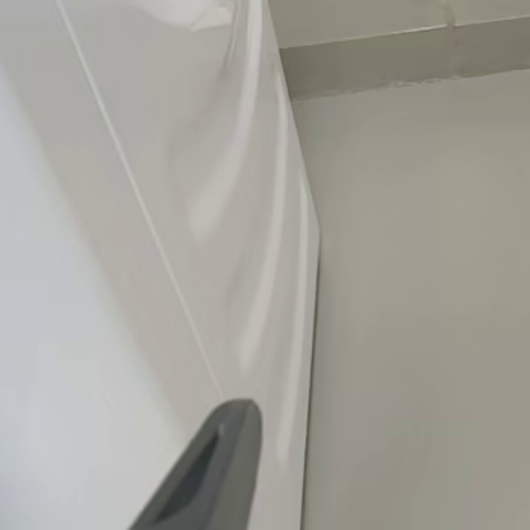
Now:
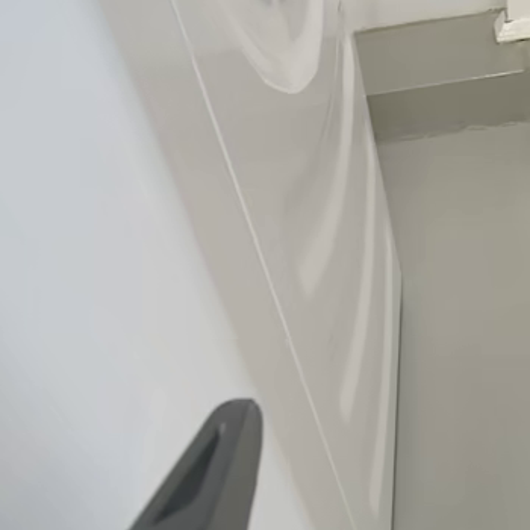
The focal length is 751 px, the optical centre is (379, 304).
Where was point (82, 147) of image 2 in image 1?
out of view
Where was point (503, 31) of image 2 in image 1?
out of view
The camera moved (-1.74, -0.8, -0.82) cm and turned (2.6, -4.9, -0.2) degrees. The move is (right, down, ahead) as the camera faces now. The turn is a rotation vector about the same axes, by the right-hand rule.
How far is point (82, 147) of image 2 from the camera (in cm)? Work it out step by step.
Match in image 1: out of view, so can't triangulate
Estimated depth ~ 21.4 cm
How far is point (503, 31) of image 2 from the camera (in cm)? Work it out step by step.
Match in image 1: out of view, so can't triangulate
Estimated depth ~ 98.4 cm
